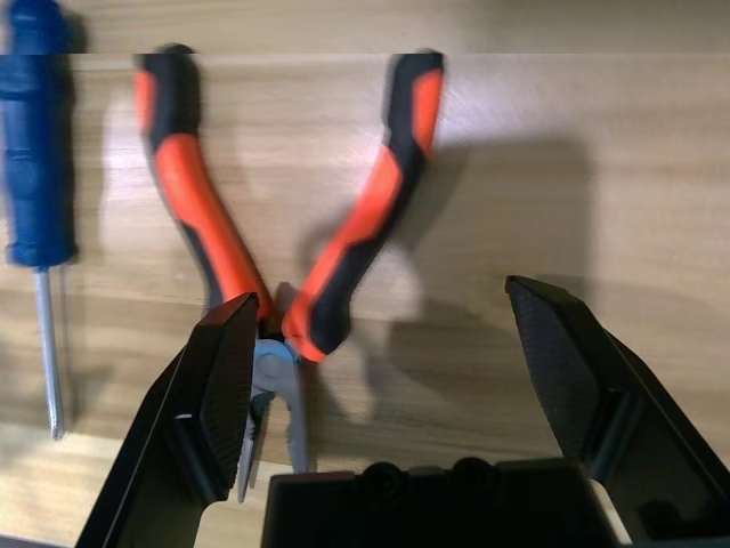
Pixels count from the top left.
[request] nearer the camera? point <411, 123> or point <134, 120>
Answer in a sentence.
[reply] Point <411, 123> sits closer.
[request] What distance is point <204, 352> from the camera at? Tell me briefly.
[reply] Close to 9.4 cm.
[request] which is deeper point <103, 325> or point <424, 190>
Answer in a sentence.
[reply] I think point <103, 325>.
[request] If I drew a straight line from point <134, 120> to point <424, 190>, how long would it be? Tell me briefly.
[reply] Roughly 11.3 cm in a straight line.
